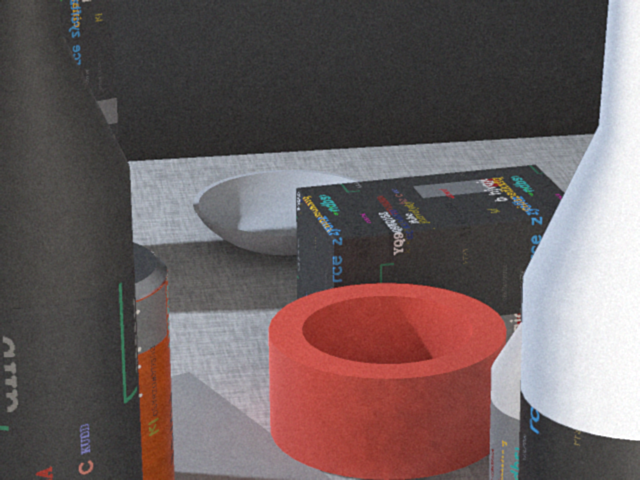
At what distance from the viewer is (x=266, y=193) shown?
4.331ft

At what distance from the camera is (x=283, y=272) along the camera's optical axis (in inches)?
48.95

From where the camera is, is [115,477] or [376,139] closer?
[115,477]

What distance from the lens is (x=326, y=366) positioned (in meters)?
1.014

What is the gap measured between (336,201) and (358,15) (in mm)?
337

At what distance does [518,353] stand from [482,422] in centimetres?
11.7

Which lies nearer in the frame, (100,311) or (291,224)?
(100,311)

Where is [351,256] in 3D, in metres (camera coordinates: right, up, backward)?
(0.015, -0.008, -1.101)

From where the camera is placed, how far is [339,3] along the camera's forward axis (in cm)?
145.2

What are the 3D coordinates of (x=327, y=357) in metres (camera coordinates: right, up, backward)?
(0.003, -0.051, -1.023)

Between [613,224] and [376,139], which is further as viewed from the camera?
[376,139]

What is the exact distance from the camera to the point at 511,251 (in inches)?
44.15

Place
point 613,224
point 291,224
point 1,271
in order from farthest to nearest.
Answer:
point 291,224 → point 1,271 → point 613,224

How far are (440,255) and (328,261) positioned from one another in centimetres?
5.3

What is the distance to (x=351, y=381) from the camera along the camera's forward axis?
100.5 centimetres

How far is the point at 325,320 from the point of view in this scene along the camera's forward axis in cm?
107.8

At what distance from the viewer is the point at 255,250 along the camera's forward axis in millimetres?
1253

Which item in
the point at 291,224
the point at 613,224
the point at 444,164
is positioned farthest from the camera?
the point at 444,164

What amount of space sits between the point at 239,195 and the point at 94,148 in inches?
19.58

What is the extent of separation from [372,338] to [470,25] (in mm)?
423

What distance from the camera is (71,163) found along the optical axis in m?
0.809

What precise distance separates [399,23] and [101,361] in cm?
66.4

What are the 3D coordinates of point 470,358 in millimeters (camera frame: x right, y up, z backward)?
(65, -51, -1020)
